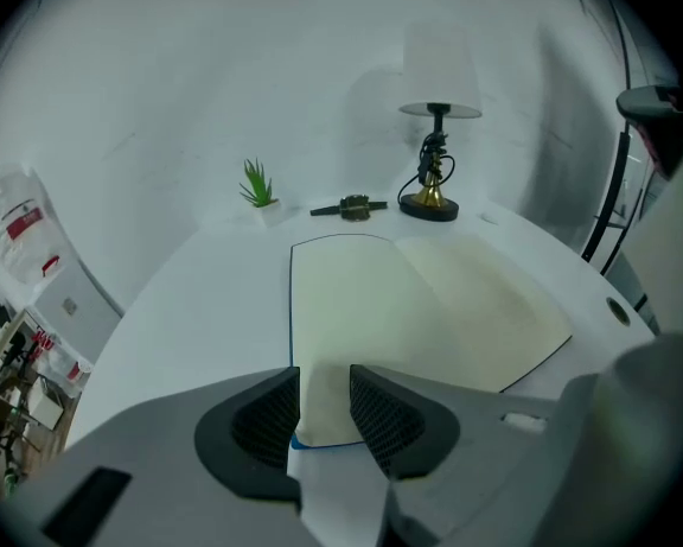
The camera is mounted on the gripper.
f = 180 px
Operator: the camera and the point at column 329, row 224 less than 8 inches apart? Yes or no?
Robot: No
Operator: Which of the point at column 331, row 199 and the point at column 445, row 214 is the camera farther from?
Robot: The point at column 331, row 199
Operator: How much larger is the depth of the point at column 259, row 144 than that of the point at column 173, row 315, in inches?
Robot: Approximately 5.9 inches
